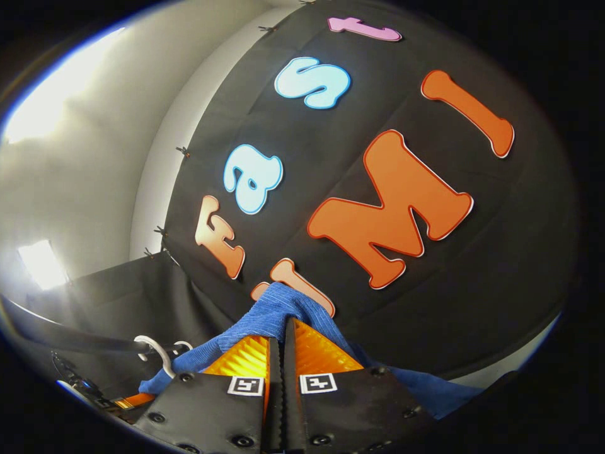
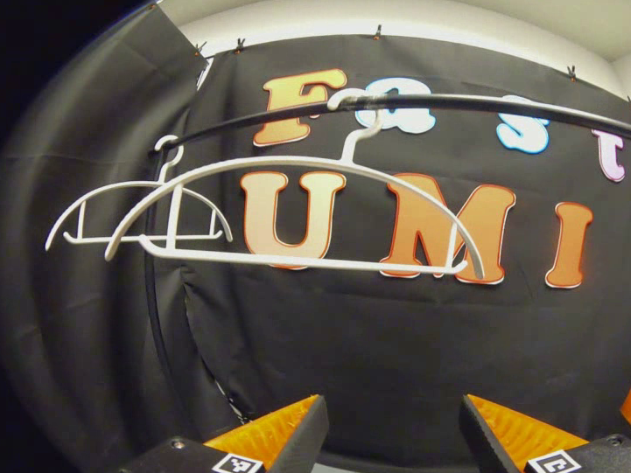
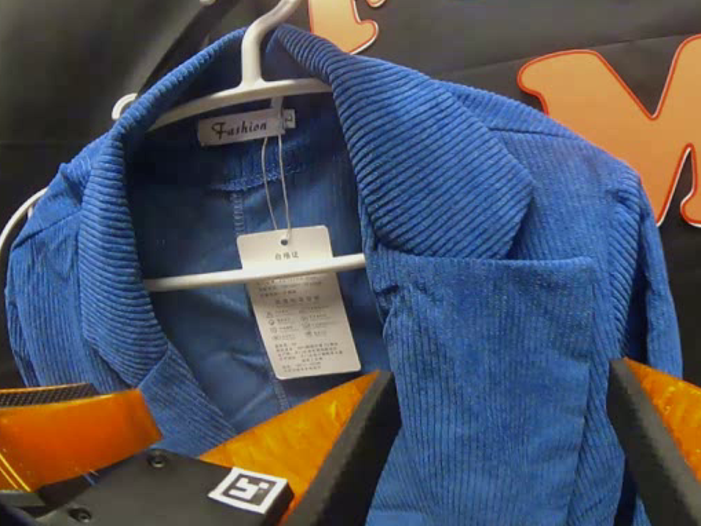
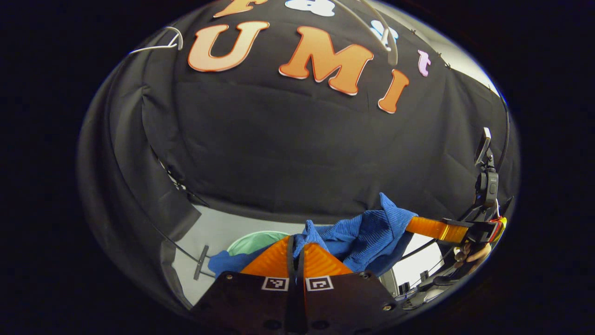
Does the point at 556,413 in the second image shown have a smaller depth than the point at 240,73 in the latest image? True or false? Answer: False
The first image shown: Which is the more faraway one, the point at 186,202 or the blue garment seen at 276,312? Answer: point at 186,202
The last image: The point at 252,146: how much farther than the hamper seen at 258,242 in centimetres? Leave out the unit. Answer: 18.8
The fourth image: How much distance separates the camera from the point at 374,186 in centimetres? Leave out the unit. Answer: 100.3
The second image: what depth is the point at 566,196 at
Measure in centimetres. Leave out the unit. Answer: 55.3
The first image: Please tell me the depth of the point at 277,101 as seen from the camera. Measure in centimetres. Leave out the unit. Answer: 53.5
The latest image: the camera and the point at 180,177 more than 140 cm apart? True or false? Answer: False
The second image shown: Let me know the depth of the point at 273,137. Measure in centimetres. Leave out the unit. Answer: 78.8
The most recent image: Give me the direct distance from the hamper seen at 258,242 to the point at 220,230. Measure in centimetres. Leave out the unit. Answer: 45.0
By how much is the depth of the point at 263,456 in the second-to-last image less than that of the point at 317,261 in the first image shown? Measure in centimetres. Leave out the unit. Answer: 47.7
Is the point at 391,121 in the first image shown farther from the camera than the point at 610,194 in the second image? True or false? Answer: False
